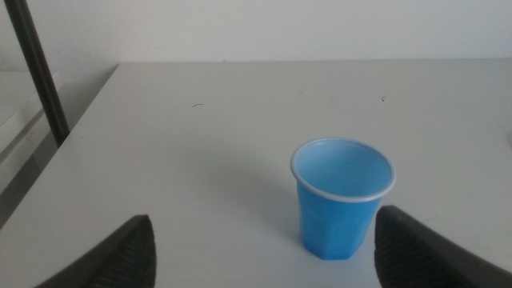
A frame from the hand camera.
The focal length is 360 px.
[INFO] claw tip to the dark slanted post distance: 39.2 cm
